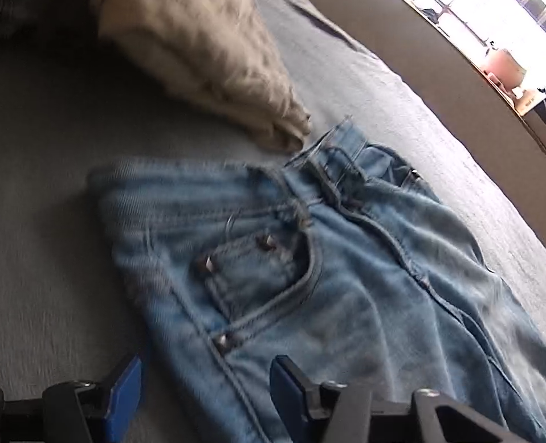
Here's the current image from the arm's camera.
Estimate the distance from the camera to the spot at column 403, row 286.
28.8 cm
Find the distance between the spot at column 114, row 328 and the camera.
16.5 cm
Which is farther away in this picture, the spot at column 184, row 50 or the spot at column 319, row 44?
the spot at column 319, row 44
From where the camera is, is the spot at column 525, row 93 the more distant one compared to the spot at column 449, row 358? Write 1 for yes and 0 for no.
1
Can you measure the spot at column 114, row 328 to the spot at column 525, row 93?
186.0 cm
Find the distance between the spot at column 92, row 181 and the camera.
20.1 cm
